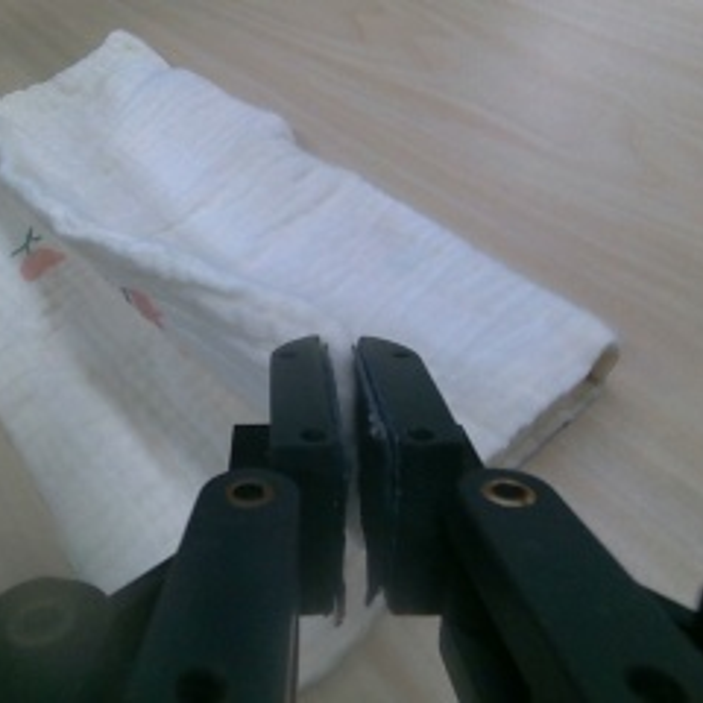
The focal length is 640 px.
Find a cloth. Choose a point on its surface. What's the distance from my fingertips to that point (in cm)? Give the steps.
Where the fingertips would meet: pixel (333, 388), depth ≈ 11.2 cm
Cloth: pixel (103, 191), depth ≈ 24.2 cm
Ahead = object depth - fingertip depth = 24.2 - 11.2 = 13.0 cm
Right of the fingertips ≈ -7.7 cm
Down from the fingertips ≈ -6.7 cm
Distance = sqrt(ahead^2 + right^2 + down^2) = sqrt(13.0^2 + (-7.7)^2 + (-6.7)^2) = 16.5 cm
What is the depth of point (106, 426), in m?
0.19
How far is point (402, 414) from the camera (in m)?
0.08
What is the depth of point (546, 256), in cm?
19.5
